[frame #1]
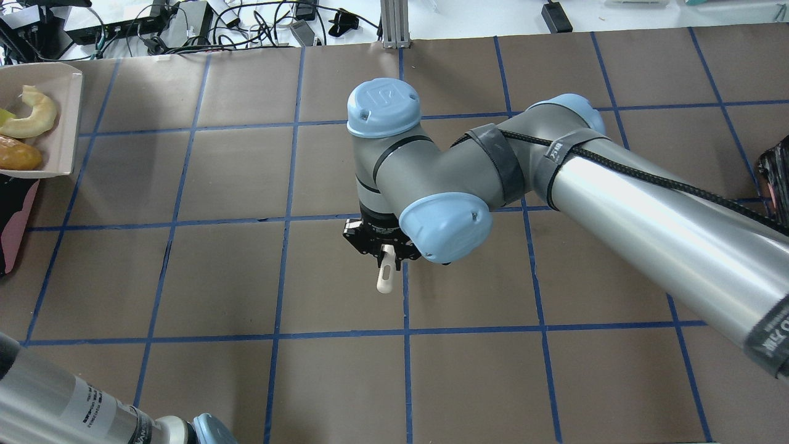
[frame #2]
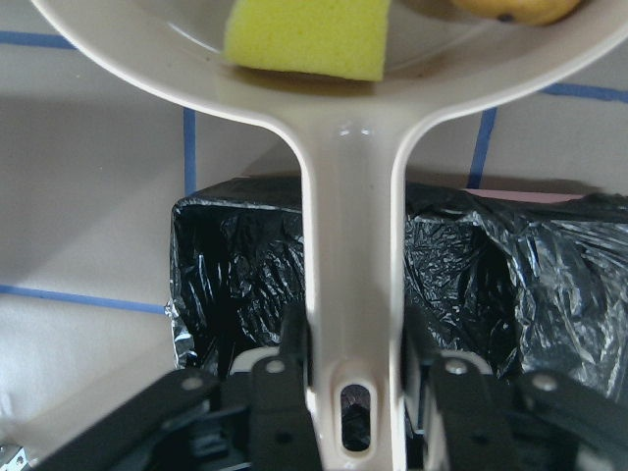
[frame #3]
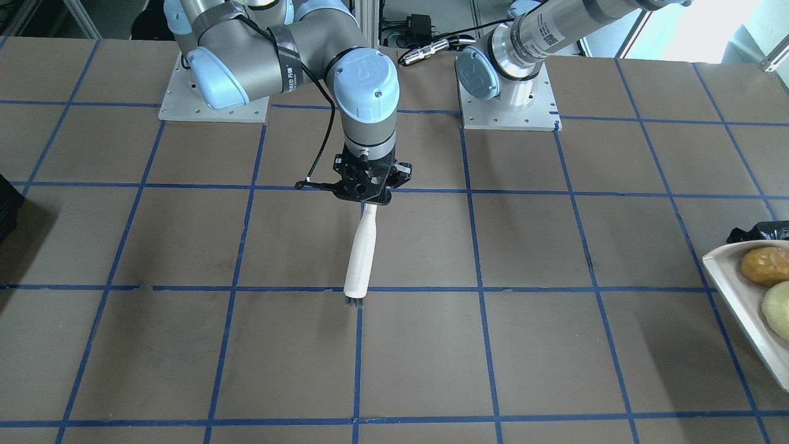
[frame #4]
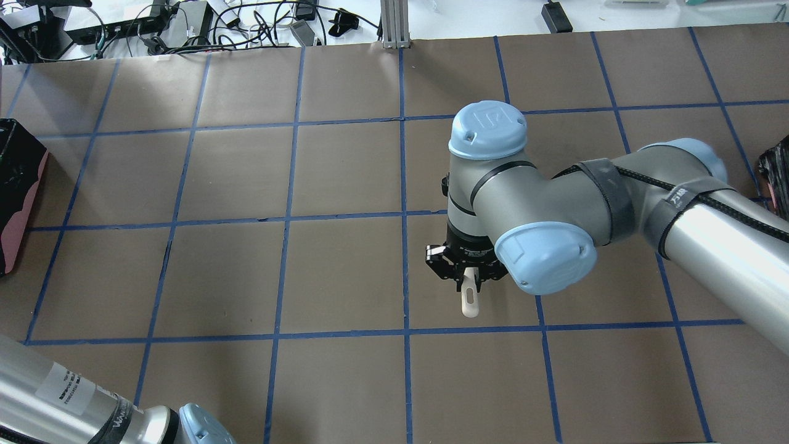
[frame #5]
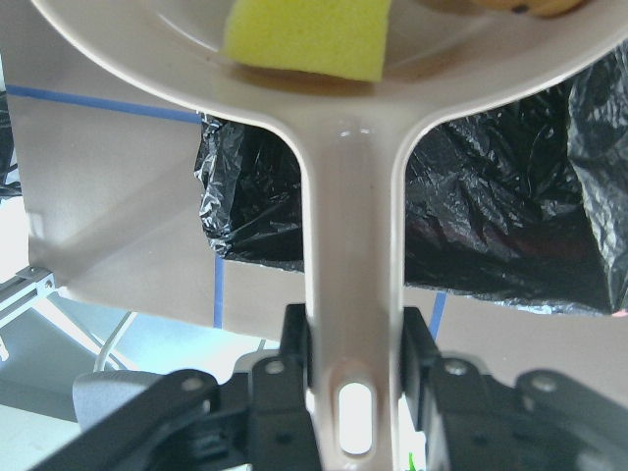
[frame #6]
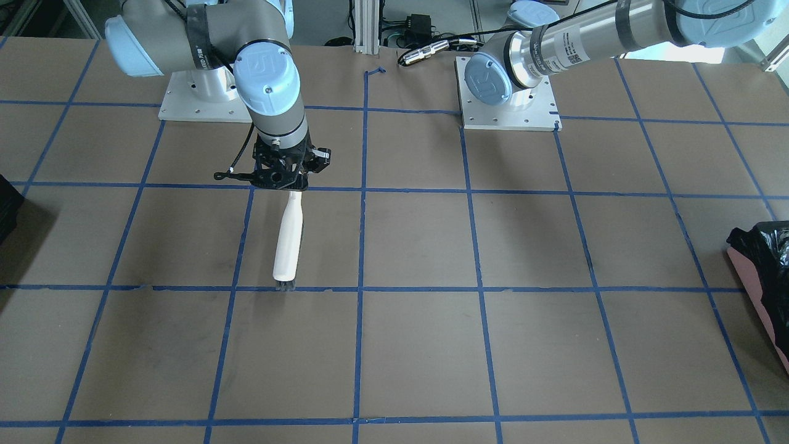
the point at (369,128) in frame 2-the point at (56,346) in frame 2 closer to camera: the point at (369,128) in frame 2
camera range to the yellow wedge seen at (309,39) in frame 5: 14.1 centimetres
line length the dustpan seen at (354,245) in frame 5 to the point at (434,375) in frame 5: 4.3 centimetres
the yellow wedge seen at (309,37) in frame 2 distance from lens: 14.7 centimetres
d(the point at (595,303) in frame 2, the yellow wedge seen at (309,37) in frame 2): 28.1 centimetres
